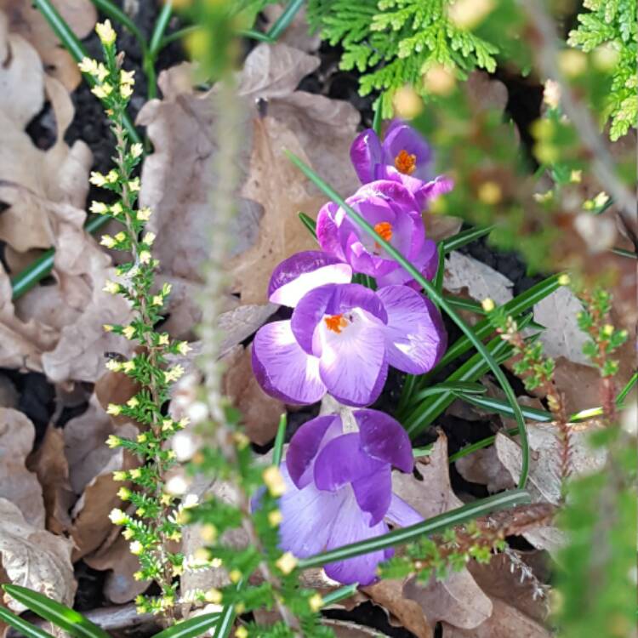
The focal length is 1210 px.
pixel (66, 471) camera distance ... 18.6 inches
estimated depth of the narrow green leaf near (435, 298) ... 15.1 inches
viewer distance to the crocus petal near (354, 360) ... 15.1 inches
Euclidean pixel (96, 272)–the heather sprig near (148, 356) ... 4.0 inches
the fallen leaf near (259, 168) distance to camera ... 19.9 inches
